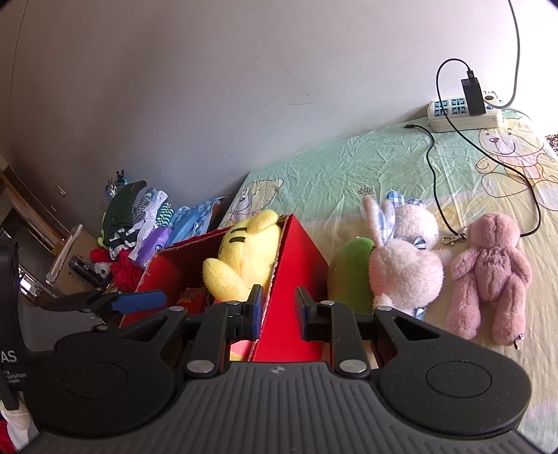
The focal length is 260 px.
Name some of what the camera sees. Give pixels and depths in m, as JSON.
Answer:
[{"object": "green plush", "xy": [352, 272], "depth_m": 0.276}, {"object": "pale pink bunny", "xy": [405, 269], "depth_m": 0.202}, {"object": "mauve bear", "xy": [488, 272], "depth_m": 0.203}, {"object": "power strip", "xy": [464, 115], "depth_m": 0.383}]

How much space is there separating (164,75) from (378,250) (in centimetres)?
69.3

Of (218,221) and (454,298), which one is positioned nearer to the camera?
(454,298)

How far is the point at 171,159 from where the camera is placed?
2.706 ft

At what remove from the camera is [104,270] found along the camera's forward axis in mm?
918

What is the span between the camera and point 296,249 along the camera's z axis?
282 millimetres

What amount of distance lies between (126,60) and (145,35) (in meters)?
0.116

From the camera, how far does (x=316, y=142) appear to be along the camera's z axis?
65.3cm

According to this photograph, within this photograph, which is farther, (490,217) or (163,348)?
(490,217)

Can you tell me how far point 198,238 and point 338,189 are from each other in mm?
282

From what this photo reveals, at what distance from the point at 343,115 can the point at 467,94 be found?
0.304 m

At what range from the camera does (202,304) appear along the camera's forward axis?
0.397 m

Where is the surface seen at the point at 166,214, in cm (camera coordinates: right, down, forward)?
(-40.4, -4.3, 87.5)

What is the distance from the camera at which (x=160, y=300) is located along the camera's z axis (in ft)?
0.645

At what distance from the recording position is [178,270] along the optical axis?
17.77 inches

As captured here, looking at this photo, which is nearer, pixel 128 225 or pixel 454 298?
pixel 454 298

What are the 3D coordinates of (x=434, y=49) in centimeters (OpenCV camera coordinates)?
(32.8, -37.4, 37.8)

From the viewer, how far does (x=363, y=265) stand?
0.272 m
